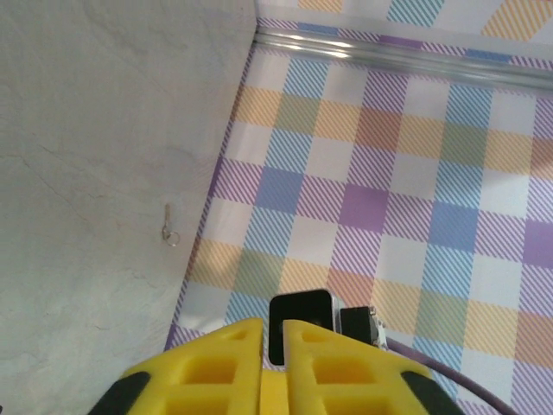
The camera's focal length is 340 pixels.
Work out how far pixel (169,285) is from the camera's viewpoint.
Its depth is about 53.6 centimetres.
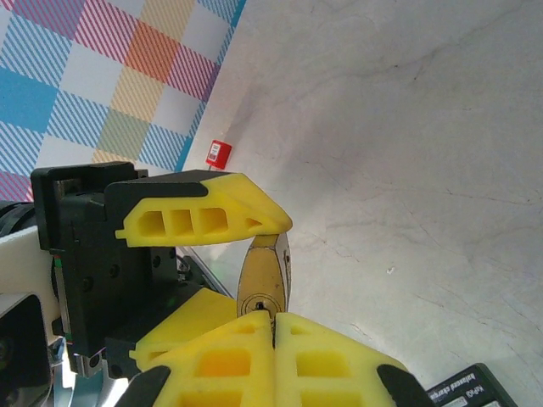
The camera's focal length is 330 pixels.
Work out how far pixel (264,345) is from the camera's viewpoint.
Its depth is about 7.2 centimetres.
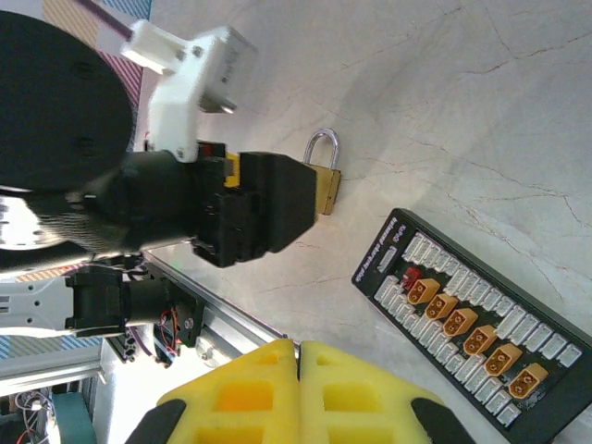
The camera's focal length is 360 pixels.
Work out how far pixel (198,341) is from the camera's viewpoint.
Its depth is about 46.9 centimetres.
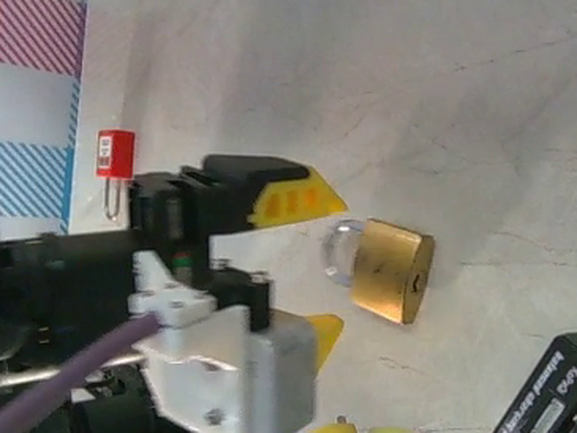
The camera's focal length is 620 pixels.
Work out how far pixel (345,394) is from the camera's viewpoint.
Its depth is about 36.9 centimetres.
